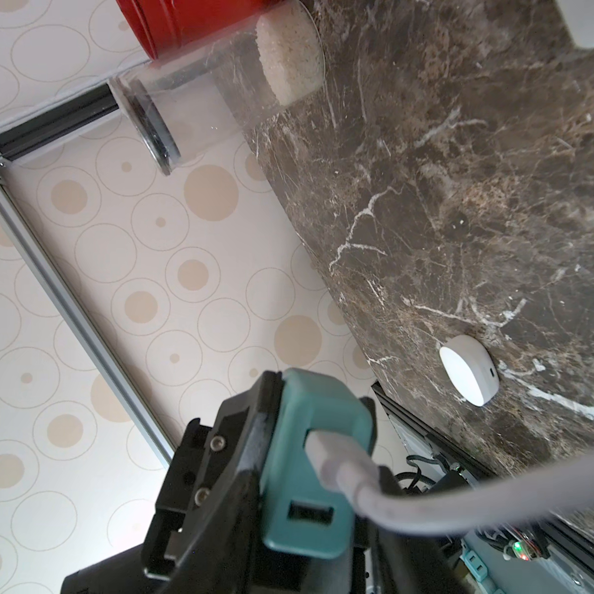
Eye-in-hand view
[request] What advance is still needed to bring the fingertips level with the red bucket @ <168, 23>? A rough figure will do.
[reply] 9 in
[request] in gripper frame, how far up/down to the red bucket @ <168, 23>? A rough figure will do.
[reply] up: 6 in
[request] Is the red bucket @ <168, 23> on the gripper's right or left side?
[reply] left
